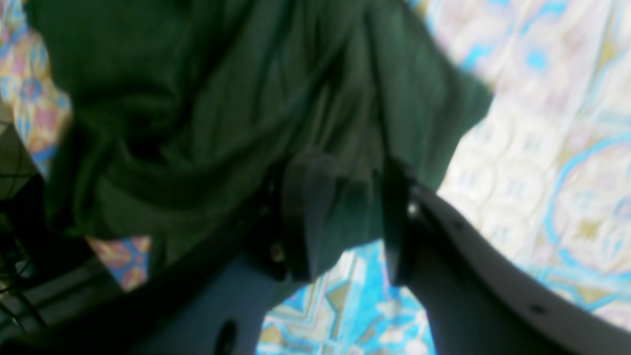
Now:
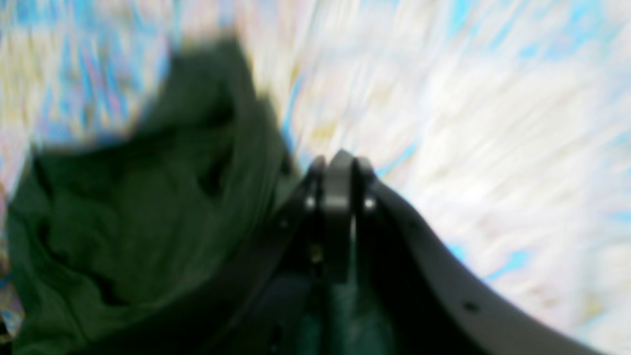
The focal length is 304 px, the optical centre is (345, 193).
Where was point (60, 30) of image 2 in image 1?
out of view
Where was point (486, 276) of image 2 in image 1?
[526, 10]
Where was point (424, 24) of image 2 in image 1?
out of view
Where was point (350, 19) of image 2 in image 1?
out of view
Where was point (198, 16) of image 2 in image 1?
out of view
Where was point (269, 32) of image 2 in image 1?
out of view
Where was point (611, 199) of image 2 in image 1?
out of view
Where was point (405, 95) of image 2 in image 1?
out of view
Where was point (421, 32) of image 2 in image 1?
out of view
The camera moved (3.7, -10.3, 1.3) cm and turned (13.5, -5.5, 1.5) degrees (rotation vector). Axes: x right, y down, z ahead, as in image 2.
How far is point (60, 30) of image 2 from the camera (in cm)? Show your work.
Same point in image 1: out of view, so can't triangulate
Depth by eye ≈ 20.9 cm
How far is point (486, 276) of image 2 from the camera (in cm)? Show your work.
Same point in image 1: (526, 10)
Lens distortion: small
With the camera's turn undone = (526, 10) rotated by (-13.5, 5.5, -1.5) degrees = (542, 85)
Shift in y = 85 - 276 = -191 px
Pixels from centre = 85 - 193 = -108 px
Depth = (focal length * move down - pixels from centre * move ahead) / shift = (304 * (-10.3) - (-108) * 1.3) / (-191) = (-3131.2 - (-140.4)) / (-191) = -2990.8 / (-191) = 15.7 cm
